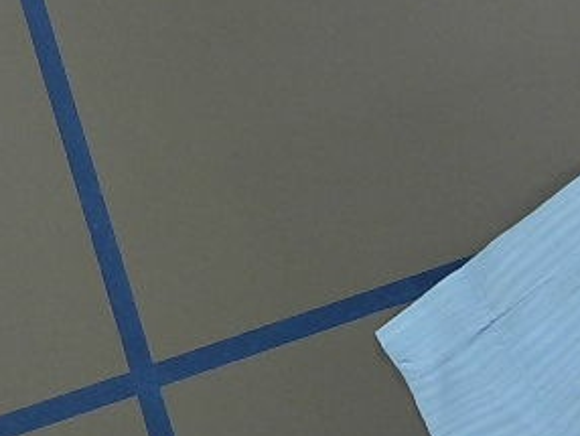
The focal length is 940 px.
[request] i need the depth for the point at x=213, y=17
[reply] 42.0 cm, roughly.
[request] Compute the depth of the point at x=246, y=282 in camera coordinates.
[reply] The point at x=246, y=282 sits about 40.7 cm away.
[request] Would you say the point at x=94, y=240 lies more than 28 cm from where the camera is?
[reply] yes
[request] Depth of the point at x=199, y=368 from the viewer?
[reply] I'd say 40.2 cm.
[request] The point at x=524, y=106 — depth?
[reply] Maybe 41.9 cm.
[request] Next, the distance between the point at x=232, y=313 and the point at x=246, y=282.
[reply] Roughly 1.4 cm.
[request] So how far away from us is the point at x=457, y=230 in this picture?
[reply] Its depth is about 41.2 cm.
